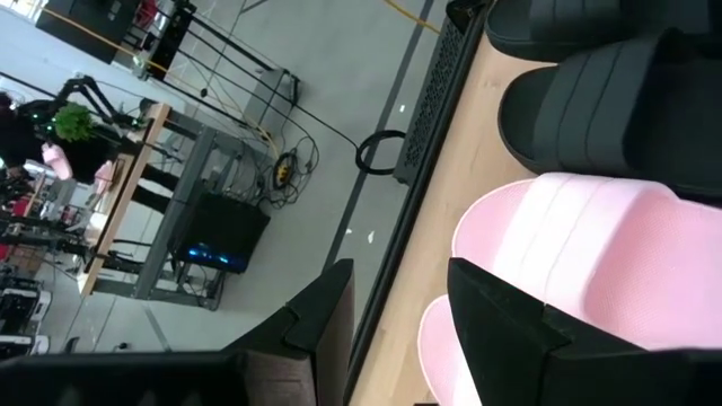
1. I need to know which is nearer the camera, pixel (105, 99) or pixel (217, 293).
pixel (105, 99)
2. What is the distance between the camera and the pink slide near (597, 248) in cm?
20
3. If I drew a straight line from pixel (105, 99) to the pink slide near (597, 248), how long would it be in cm?
280
4. Please compute the straight-line distance between pixel (474, 359) and pixel (302, 199). (Unit: cm)
232
5. distance from camera to pixel (672, 147) in cm?
22
